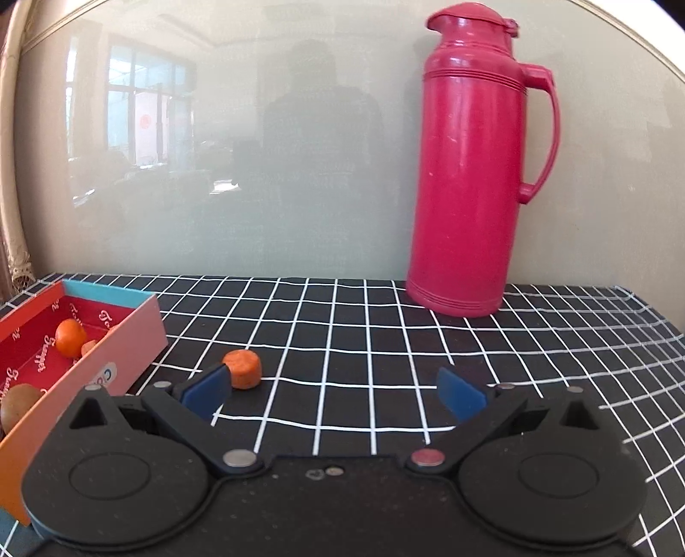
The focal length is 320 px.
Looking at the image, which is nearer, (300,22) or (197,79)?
(300,22)

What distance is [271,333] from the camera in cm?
31.9

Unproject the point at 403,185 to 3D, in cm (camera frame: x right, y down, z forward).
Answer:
(9.3, -14.7, 41.8)

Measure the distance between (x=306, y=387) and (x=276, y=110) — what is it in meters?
0.356

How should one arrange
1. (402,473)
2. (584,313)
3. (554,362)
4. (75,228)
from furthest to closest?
(75,228)
(584,313)
(554,362)
(402,473)

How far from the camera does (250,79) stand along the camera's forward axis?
1.189 ft

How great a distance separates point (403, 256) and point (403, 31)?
1.098ft

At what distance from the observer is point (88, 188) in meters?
0.427

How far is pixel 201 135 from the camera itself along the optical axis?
39.7 centimetres

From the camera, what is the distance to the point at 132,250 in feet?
1.552

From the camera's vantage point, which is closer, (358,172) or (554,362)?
(554,362)

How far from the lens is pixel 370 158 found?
406 millimetres

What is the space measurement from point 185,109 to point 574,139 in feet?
1.984

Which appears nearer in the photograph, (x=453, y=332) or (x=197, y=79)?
(x=453, y=332)

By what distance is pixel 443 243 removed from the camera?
342mm

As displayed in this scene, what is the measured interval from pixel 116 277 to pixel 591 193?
802 mm

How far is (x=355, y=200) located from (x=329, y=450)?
1.093 feet

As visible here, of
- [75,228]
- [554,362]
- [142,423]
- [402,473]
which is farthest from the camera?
[75,228]

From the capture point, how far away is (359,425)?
21.5 centimetres

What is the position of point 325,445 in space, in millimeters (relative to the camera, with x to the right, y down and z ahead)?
(-7, 103, 197)

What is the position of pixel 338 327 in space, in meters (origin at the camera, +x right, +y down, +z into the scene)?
(0.003, 0.038, 0.333)

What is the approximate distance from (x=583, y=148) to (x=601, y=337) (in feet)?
1.004

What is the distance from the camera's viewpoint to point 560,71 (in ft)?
1.033
